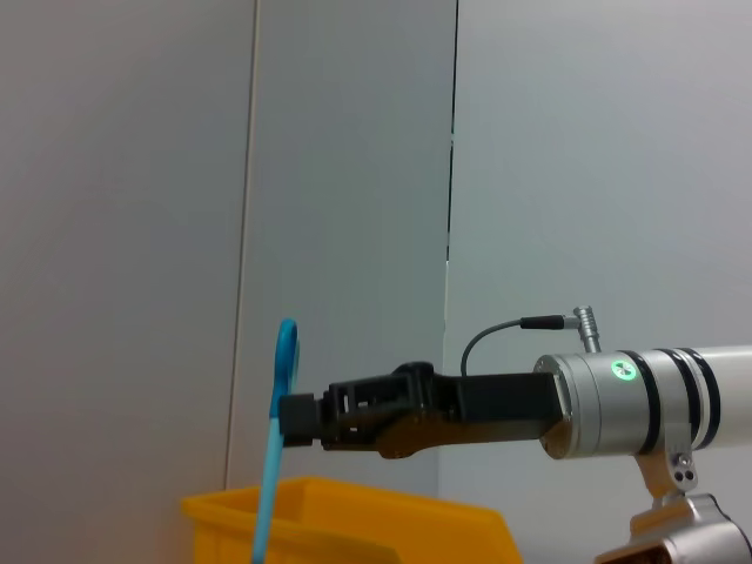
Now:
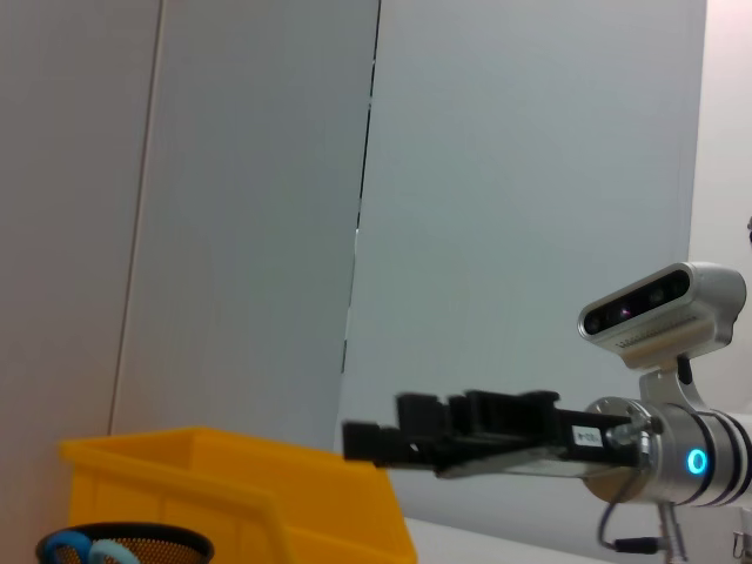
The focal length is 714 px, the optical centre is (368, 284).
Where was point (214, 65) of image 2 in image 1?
[300, 122]
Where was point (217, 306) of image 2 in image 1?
[317, 354]
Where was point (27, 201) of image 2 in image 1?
[140, 269]
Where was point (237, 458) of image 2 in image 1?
[349, 508]
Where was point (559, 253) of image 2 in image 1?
[662, 276]
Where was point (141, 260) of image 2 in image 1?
[244, 316]
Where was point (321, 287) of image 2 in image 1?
[415, 328]
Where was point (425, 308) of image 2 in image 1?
[523, 342]
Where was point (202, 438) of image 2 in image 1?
[313, 489]
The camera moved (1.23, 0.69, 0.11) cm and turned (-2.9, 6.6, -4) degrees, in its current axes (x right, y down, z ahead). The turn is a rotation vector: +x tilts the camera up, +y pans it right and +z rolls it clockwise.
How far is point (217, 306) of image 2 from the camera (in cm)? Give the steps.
Match in image 1: (317, 354)
Lens distortion: small
With the camera's turn undone = (317, 354) rotated by (2.9, -6.6, 4) degrees = (230, 312)
Parallax in x = 230 - 217 = 13 px
Pixels from centre = 230 - 368 = -138 px
Depth = (focal length * move right - pixels from centre * move ahead) / parallax = (714 * 1.23 - (-138) * 0.11) / 13 = (878.22 - (-15.18)) / 13 = 893.4 / 13 = 68.7 cm
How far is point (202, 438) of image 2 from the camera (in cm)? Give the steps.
Match in image 1: (313, 489)
Lens distortion: small
With the camera's turn undone = (313, 489) rotated by (2.9, -6.6, 4) degrees = (217, 446)
Parallax in x = 217 - 202 = 15 px
Pixels from centre = 217 - 368 = -151 px
Depth = (focal length * move right - pixels from centre * move ahead) / parallax = (714 * 1.23 - (-151) * 0.11) / 15 = (878.22 - (-16.61)) / 15 = 894.83 / 15 = 59.7 cm
